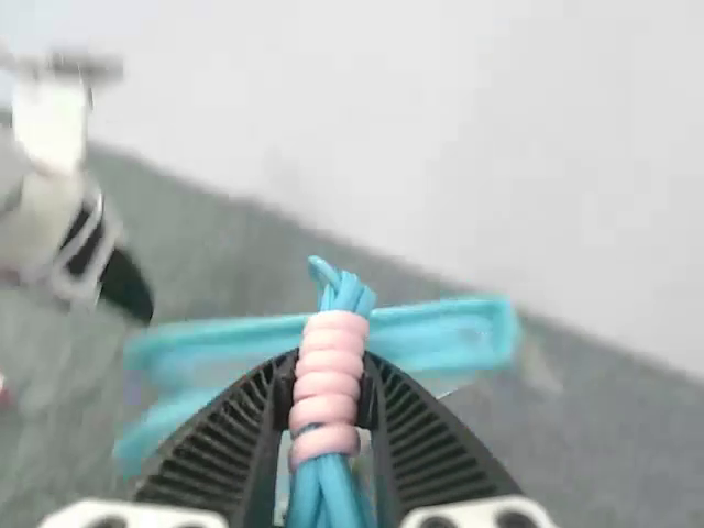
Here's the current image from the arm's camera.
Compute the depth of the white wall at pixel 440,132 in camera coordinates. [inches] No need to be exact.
Approx. 20 inches
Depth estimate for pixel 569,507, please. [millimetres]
Approx. 400 millimetres
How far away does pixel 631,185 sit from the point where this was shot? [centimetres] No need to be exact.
Approx. 50 centimetres
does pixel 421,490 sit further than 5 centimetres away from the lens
Yes
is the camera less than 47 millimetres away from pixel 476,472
No
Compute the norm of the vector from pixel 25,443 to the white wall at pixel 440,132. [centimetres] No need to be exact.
Approx. 42 centimetres
